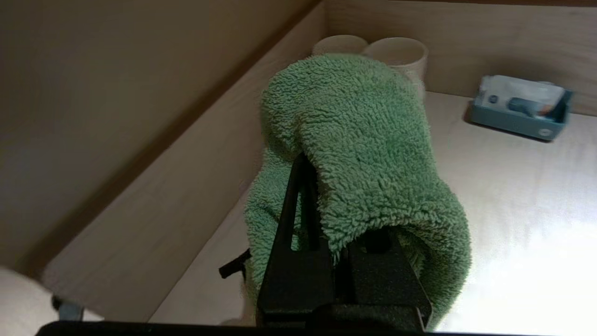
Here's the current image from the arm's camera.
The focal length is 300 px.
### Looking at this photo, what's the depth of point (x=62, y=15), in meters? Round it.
Roughly 0.20 meters.

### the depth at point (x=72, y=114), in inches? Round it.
Estimated at 9 inches.

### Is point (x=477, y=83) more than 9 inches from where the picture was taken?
yes

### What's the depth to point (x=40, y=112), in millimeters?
Somewhere near 208 millimeters.

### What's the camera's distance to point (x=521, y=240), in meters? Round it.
I'd estimate 0.34 meters.

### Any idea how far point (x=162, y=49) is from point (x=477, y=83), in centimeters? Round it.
Somewhere around 47 centimeters.

